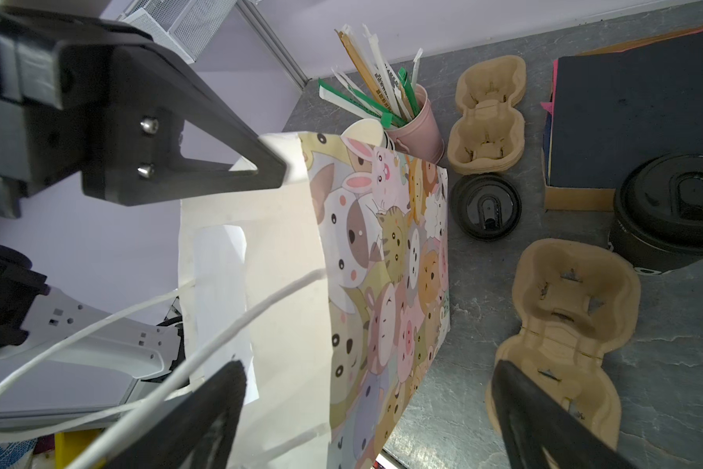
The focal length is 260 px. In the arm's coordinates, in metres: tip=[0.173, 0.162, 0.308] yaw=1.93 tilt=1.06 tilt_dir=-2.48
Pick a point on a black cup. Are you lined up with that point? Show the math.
Black cup: pixel (674, 225)
Spot straight below the gripper: (481, 387)
Gap right in the image ≈ 0.179 m
Gap up in the image ≈ 0.102 m
Image right, in the arm's axes = (cos(yaw), sin(yaw)) = (cos(1.93), sin(1.93)) = (-0.352, 0.936)
Image up, in the arm's axes = (-sin(yaw), cos(yaw)) = (-0.936, -0.352)
Move = gap right × image right + gap up × image up = 0.179 × (-0.352, 0.936) + 0.102 × (-0.936, -0.352) = (-0.158, 0.132) m
Target = tip + move = (0.173, 0.162) + (-0.158, 0.132) = (0.015, 0.294) m
Length of the move = √((-0.158)² + 0.132²) = 0.206 m
Lined up (within 0.02 m)? 0.206 ≥ 0.02, so no
